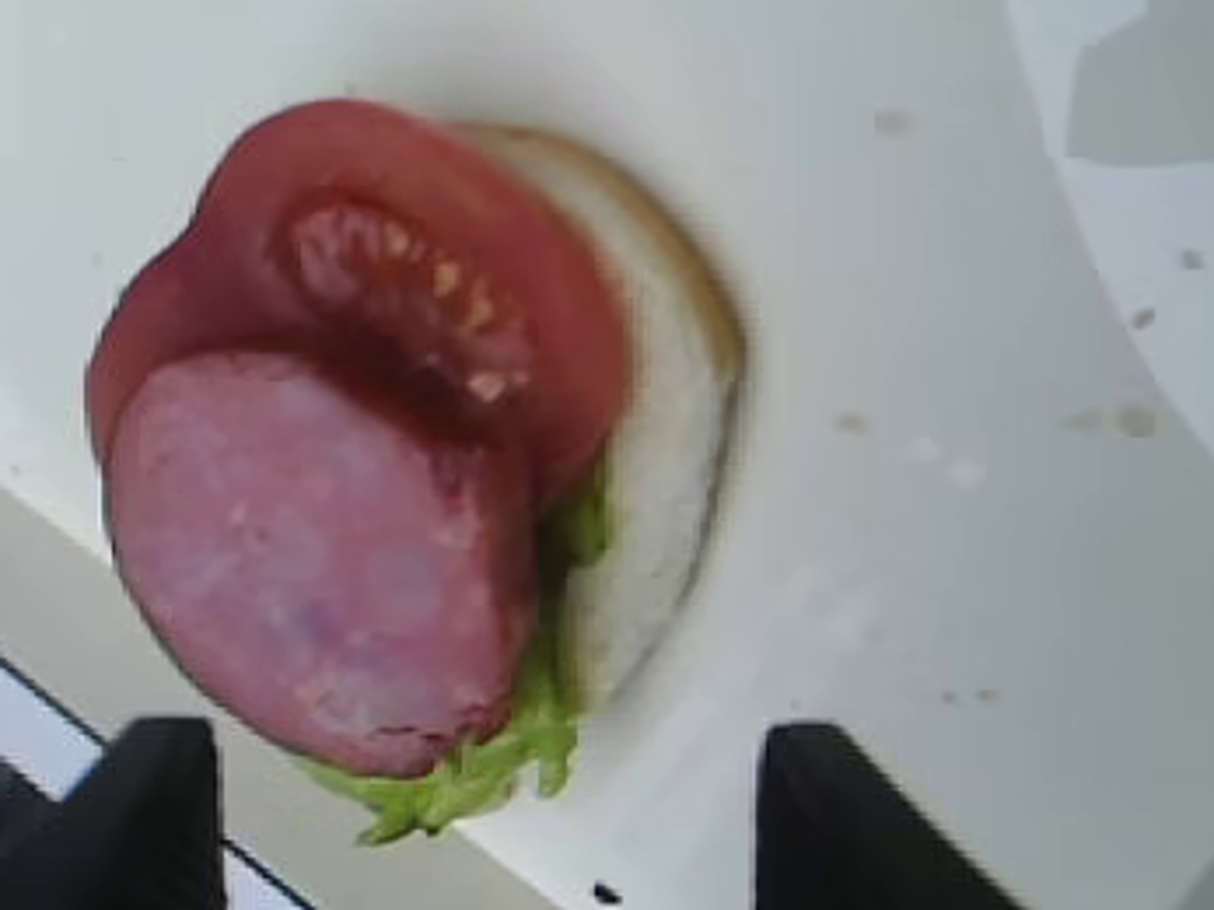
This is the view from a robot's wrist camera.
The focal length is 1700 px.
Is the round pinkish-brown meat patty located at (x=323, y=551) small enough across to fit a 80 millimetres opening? Yes.
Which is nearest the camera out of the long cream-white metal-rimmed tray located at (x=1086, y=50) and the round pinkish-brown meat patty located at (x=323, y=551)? long cream-white metal-rimmed tray
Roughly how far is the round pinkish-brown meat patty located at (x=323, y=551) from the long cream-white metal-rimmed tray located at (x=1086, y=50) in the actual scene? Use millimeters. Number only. 111
